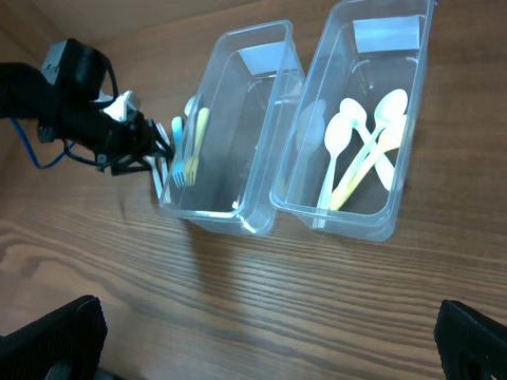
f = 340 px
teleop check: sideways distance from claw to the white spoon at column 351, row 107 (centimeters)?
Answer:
11.4 cm to the right or so.
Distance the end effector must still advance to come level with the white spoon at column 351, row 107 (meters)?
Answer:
Approx. 0.422 m.
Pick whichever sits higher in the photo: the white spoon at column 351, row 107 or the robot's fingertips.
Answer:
The white spoon at column 351, row 107 is higher in the photo.
